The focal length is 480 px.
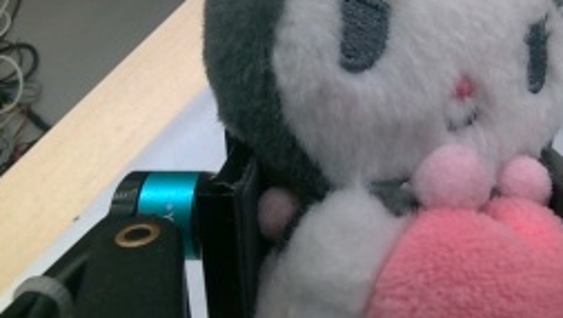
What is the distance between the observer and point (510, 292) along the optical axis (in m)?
0.059

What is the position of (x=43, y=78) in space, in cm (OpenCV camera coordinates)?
(-56.1, -19.3, 120.5)

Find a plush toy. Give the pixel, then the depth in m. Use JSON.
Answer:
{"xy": [399, 116], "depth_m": 0.071}

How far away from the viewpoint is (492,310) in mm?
59

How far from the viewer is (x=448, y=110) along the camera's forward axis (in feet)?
0.235

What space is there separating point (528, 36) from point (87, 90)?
1.207 meters

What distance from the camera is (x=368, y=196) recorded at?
0.073 metres

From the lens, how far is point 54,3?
1.276 m

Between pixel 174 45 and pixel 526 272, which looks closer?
pixel 526 272

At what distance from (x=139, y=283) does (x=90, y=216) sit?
298 millimetres

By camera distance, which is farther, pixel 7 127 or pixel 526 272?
pixel 7 127

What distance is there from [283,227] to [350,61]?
31 millimetres

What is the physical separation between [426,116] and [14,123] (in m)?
1.261

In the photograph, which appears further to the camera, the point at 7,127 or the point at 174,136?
the point at 7,127

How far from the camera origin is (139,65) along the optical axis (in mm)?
395

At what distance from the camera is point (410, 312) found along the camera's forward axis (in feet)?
0.205

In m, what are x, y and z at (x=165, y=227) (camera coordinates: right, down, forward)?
(-0.017, 0.010, 0.077)

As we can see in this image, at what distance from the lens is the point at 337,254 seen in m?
0.069
